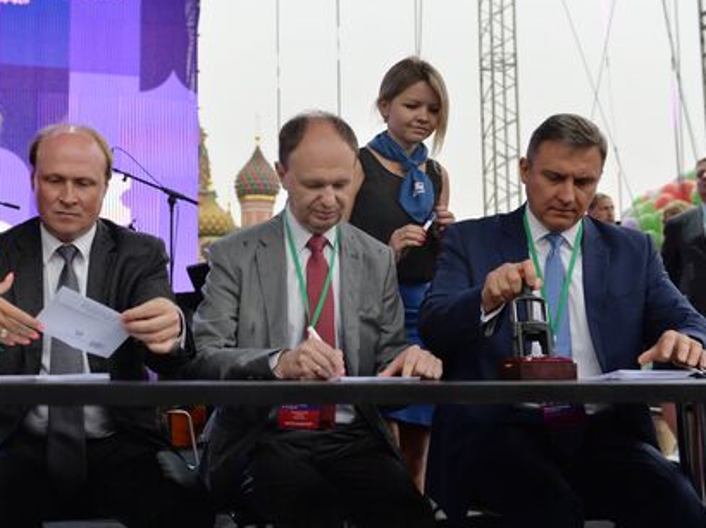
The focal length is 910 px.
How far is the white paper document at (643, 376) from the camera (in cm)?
157.0
